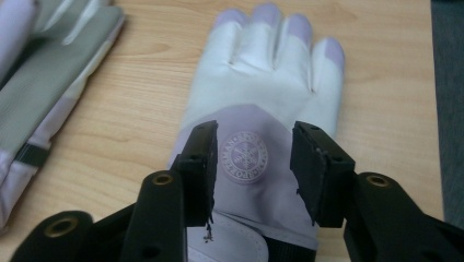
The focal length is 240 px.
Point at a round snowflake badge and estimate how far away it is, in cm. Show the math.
Position in the image: (246, 156)
Edges: (222, 156), (267, 156)
Span in the image = 267 − 222 = 45 px
Actual span ≈ 2.5 cm
Depth = focal length × actual span / span in the image = 240 × 2.5 / 45 = 13.3 cm
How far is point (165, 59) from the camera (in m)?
0.216
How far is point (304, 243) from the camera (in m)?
0.104
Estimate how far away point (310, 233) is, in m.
0.107
